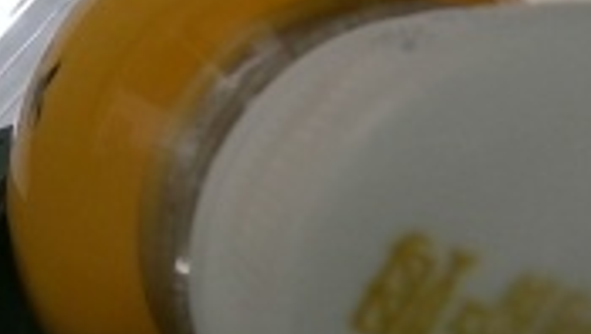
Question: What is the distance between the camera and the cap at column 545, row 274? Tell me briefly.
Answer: That's 5.0 centimeters.

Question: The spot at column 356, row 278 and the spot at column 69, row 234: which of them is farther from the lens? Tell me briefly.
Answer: The spot at column 69, row 234 lies farther out.

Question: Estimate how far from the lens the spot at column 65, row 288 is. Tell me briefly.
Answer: Approximately 8.3 centimeters.

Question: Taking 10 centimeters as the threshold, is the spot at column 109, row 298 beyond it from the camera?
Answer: no

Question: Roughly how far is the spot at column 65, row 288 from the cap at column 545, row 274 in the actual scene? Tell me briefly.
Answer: Estimated: 5.5 centimeters.

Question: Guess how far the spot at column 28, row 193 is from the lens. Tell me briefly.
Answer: About 8.4 centimeters from the camera.

